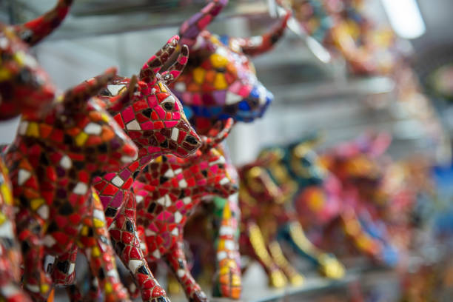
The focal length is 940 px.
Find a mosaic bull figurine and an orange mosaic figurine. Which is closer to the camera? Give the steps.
Mosaic bull figurine: at (359, 198), depth ≈ 116.1 cm
Orange mosaic figurine: at (263, 221), depth ≈ 91.9 cm
Comparison: 91.9 < 116.1
Closer: orange mosaic figurine
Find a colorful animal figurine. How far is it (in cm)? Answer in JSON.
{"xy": [291, 182], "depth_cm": 101.2}
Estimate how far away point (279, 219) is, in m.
0.937
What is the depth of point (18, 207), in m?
0.600
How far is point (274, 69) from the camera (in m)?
1.195
